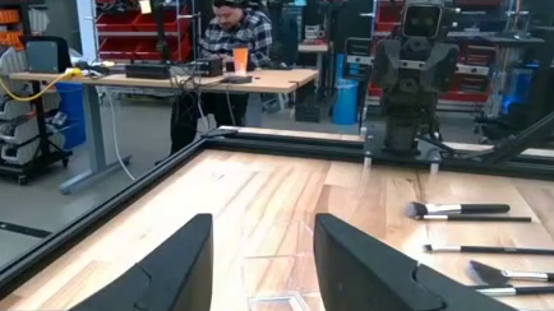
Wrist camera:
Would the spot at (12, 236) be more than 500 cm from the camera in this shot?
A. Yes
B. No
B
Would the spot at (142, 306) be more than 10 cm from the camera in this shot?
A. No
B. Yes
A
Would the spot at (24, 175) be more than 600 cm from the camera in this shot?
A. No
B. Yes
A
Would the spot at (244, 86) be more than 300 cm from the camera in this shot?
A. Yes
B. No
B
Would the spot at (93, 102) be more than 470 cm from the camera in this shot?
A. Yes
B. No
B
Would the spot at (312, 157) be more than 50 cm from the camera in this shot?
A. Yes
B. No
A
